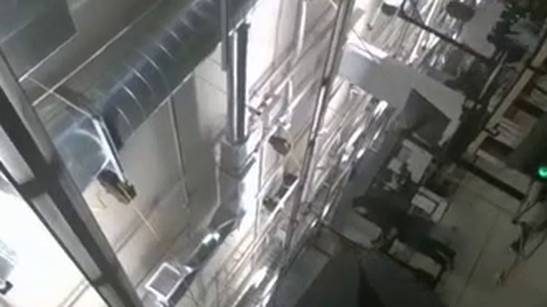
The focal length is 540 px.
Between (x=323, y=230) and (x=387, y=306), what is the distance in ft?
15.906

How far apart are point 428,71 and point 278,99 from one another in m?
1.260

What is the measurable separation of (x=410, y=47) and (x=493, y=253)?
176.7 cm

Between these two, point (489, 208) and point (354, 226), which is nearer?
point (489, 208)

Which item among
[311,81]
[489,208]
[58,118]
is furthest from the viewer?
[311,81]

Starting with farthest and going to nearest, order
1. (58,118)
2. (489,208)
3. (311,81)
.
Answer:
(311,81)
(489,208)
(58,118)

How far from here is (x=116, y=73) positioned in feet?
9.580

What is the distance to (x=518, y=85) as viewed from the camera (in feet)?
12.489

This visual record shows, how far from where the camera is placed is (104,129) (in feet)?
9.444

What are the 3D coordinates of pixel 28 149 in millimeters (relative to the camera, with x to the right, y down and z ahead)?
(-920, -12, 2112)

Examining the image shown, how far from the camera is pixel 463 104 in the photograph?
408.3 centimetres

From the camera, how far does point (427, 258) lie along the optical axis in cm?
439.0

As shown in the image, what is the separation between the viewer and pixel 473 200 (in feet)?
13.634

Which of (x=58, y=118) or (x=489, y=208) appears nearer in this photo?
(x=58, y=118)

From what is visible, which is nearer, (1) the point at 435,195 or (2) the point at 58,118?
(2) the point at 58,118

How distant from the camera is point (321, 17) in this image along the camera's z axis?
448.4 cm

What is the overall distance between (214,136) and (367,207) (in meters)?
1.445

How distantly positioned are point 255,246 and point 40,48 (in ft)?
10.935

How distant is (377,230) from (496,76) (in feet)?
5.250

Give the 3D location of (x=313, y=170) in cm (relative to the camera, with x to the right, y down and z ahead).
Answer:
(36.5, 16.1, 488.8)

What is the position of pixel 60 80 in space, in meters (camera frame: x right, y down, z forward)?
(-1.066, -0.365, 2.822)

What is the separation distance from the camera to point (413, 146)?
4.364 meters

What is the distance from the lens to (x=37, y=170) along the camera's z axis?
7.290 feet
